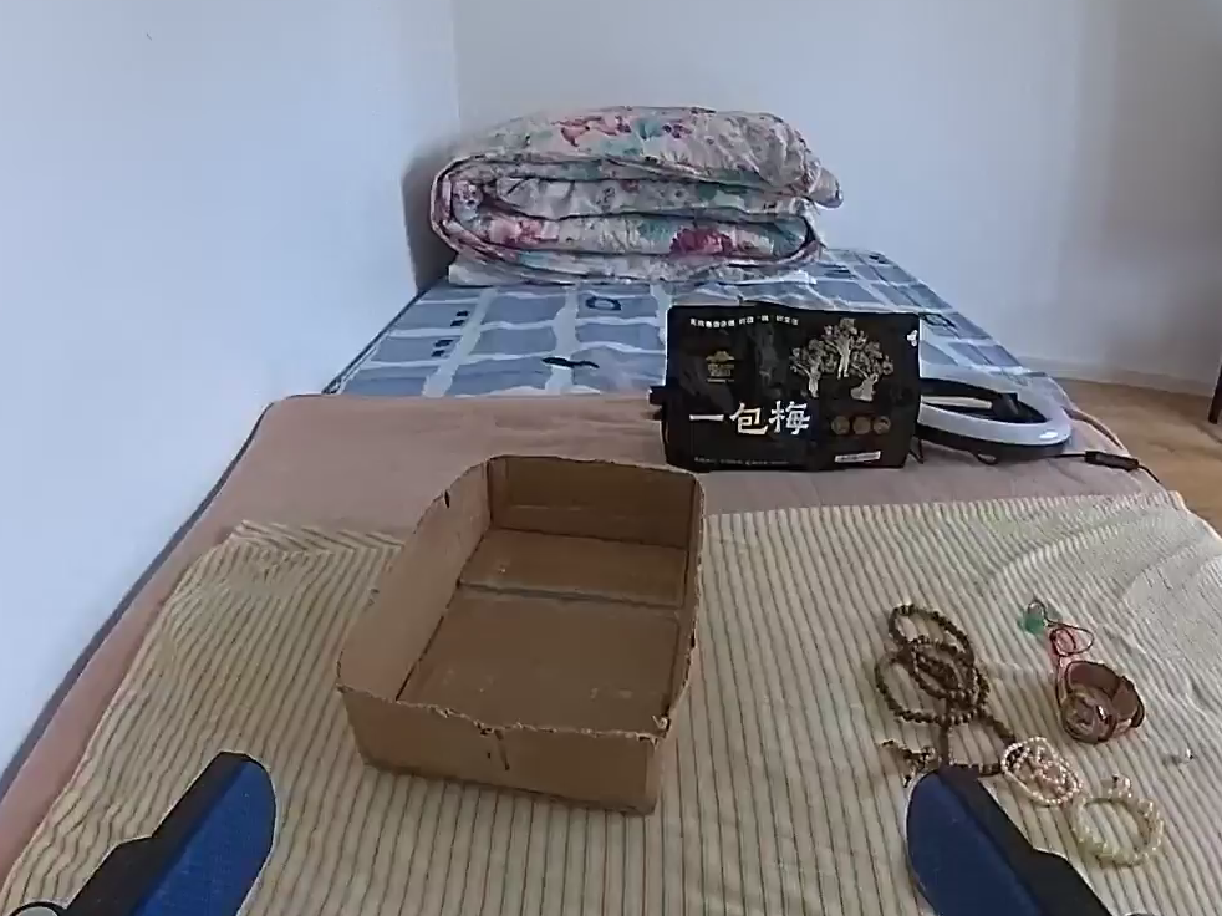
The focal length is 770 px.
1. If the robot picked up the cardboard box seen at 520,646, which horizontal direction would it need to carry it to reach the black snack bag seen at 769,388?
right
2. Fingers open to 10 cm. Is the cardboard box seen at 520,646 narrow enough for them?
nope
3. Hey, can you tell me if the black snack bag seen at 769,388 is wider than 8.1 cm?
yep
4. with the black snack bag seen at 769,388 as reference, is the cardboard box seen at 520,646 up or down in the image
down
